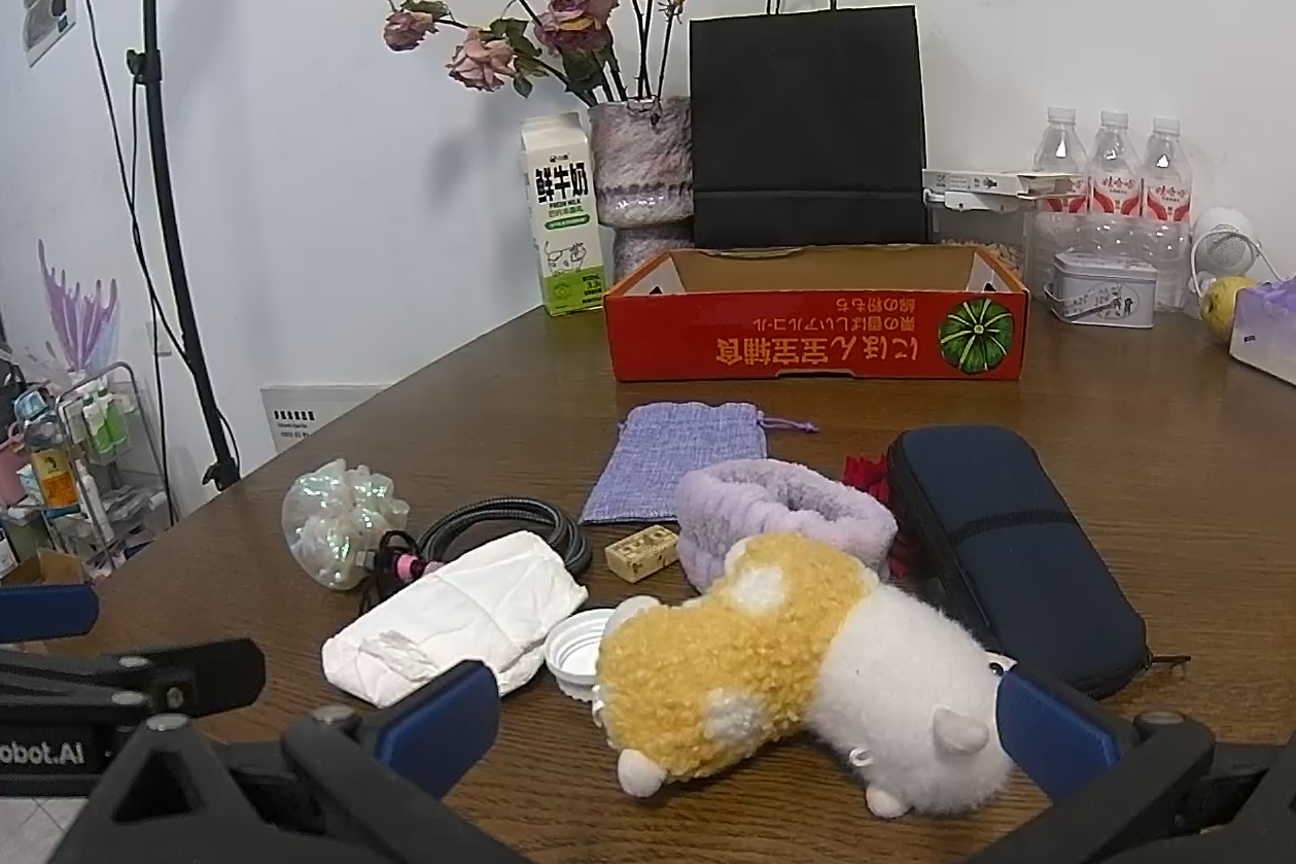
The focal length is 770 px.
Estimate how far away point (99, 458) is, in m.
1.266
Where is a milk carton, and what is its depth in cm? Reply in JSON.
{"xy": [556, 146], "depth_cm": 77.1}
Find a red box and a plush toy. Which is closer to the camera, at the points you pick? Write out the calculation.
Red box: pixel (808, 309), depth: about 55.7 cm
Plush toy: pixel (797, 638), depth: about 23.1 cm
Comparison: 23.1 < 55.7
Answer: plush toy
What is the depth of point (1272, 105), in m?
0.653
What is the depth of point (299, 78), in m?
0.971
